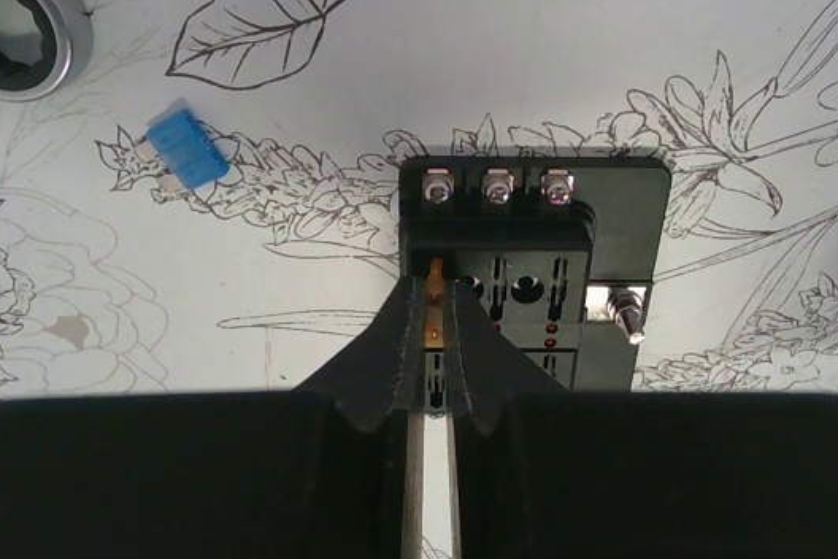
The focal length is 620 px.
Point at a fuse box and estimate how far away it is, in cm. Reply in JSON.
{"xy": [627, 205], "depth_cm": 16.3}
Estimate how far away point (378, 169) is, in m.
0.163
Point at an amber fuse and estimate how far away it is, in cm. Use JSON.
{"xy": [435, 281], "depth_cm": 14.1}
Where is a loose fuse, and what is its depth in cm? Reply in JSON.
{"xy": [186, 146], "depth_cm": 15.7}
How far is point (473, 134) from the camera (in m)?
0.159
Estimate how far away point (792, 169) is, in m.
0.164
